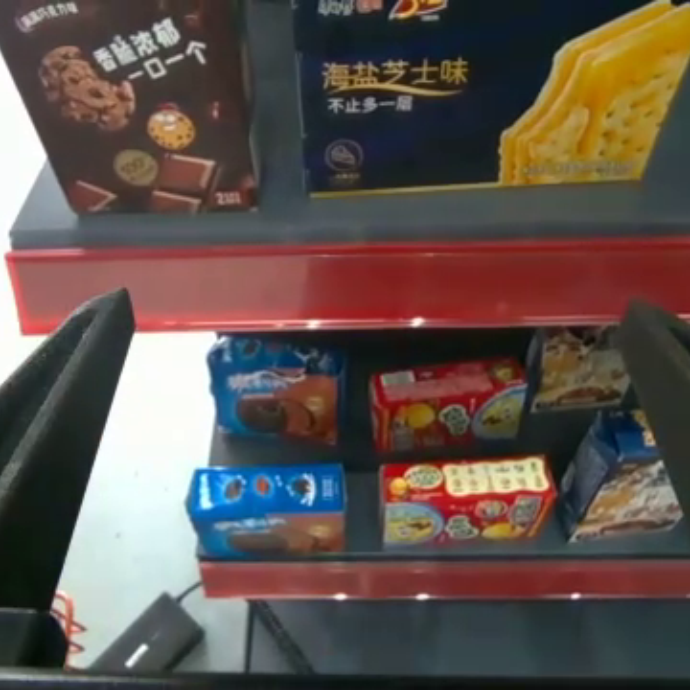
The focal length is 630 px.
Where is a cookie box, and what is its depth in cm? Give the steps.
Position in the image: (263, 508)
Endpoints: (188, 511), (344, 511)
Size in the image = 344 - 188 = 156 px
Real size ≈ 13.1 cm
Distance = focal length * real size / size in the image = 630 * 13.1 / 156 = 52.9 cm
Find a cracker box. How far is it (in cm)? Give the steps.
Position in the image: (476, 499)
Endpoints: (384, 506), (554, 496)
Size in the image = sqrt((554 - 384)^2 + (506 - 496)^2) = 170 px
Real size ≈ 14.5 cm
Distance = focal length * real size / size in the image = 630 * 14.5 / 170 = 53.7 cm
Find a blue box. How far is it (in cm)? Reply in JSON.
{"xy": [618, 491], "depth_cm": 51.7}
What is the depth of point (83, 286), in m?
0.28
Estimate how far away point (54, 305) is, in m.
0.29
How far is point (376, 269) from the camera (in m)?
0.28
